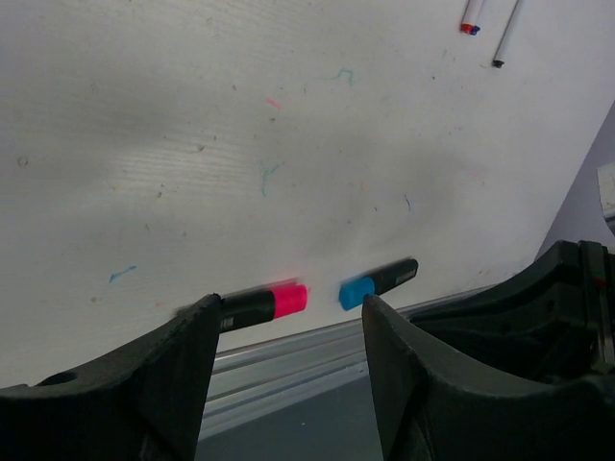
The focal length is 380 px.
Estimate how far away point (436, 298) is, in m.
0.505
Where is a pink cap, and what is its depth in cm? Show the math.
Pixel: (291, 297)
Edges: (287, 285), (292, 313)
Size in pixels = sqrt((292 - 287)**2 + (313 - 285)**2) = 28 px
True size ~ 2.4 cm
Depth = focal length * true size / size in pixels = 380 * 2.4 / 28 = 32.6 cm
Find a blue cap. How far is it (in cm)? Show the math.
Pixel: (353, 290)
Edges: (339, 299), (373, 283)
Size in pixels = sqrt((373 - 339)**2 + (299 - 283)**2) = 38 px
True size ~ 3.7 cm
Depth = focal length * true size / size in pixels = 380 * 3.7 / 38 = 37.0 cm
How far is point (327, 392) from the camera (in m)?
0.427
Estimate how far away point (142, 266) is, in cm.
23.3
